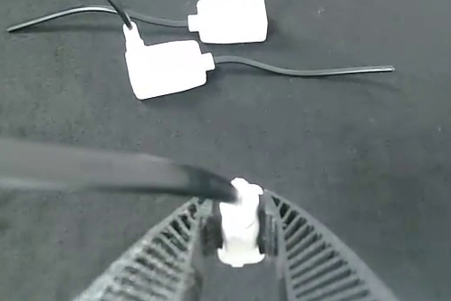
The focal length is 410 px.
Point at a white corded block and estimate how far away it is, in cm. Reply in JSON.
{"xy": [167, 69], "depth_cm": 26.4}
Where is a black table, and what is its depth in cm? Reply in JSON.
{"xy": [436, 153], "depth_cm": 26.9}
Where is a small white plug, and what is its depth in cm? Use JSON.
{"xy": [240, 236], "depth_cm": 12.1}
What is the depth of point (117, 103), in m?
0.27
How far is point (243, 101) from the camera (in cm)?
27.3
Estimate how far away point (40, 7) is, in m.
0.29
